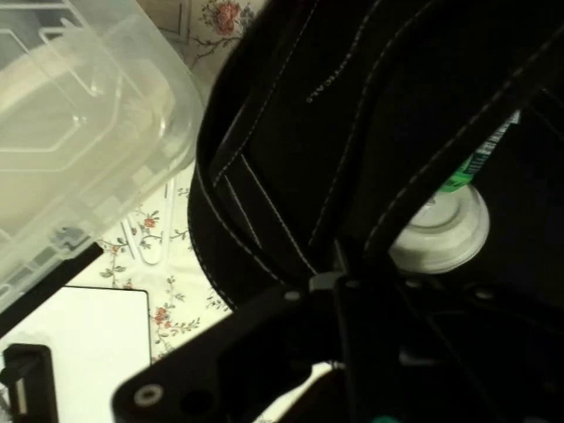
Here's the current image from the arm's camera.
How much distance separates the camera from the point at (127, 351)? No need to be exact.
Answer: About 598mm
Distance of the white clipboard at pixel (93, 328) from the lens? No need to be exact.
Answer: About 594mm
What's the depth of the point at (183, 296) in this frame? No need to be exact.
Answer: About 577mm
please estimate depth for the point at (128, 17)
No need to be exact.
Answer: About 236mm
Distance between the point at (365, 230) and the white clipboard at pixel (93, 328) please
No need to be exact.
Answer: About 544mm
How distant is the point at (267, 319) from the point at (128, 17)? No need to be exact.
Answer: About 200mm
